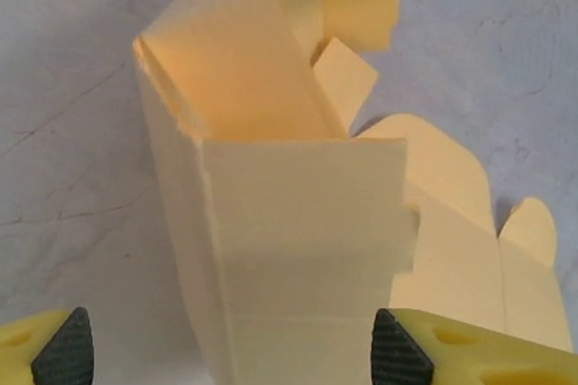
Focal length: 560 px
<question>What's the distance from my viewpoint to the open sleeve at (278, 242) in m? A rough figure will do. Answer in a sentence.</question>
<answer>The open sleeve at (278, 242) is at a depth of 0.12 metres.</answer>
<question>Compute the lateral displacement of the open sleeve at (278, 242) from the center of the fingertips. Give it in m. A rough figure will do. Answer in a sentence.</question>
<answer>Relative to the jaws, the side-to-side position of the open sleeve at (278, 242) is 0.01 metres to the right.</answer>
